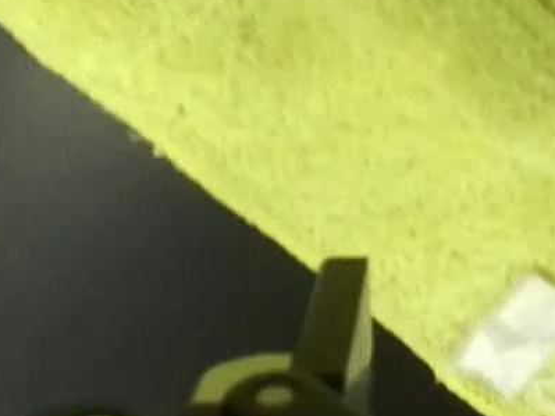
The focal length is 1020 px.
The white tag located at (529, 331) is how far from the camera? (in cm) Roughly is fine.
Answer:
Around 23 centimeters.
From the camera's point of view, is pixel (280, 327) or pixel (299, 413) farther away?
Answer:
Pixel (280, 327).
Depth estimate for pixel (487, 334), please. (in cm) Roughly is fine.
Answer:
Around 24 centimeters.
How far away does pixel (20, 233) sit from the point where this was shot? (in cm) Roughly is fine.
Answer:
Around 25 centimeters.
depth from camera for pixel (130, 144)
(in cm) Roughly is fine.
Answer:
Around 22 centimeters.
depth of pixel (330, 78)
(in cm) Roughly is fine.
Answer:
Around 20 centimeters.
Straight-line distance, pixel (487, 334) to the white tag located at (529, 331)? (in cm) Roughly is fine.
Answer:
Around 1 centimeter.
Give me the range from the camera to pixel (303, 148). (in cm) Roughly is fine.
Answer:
Around 21 centimeters.
